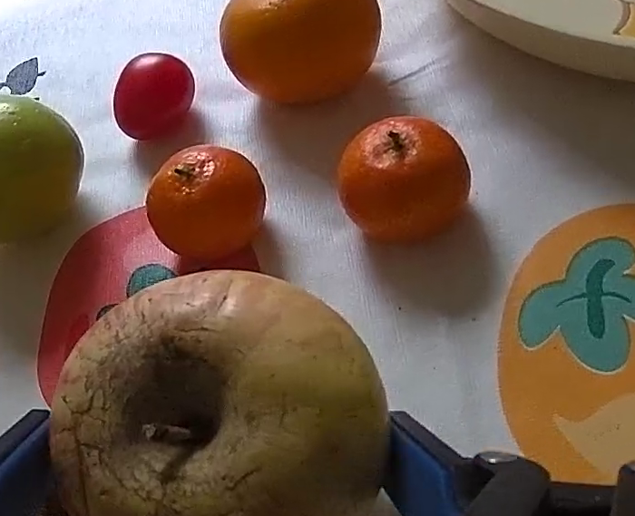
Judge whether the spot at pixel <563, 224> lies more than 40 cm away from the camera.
Nope.

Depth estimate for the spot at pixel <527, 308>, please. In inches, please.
7.3 in.

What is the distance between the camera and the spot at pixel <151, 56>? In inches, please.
9.6 in.

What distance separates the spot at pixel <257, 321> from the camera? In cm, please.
11.6 cm.

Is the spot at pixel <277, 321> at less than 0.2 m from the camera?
Yep.

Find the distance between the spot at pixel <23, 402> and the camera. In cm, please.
19.8 cm.

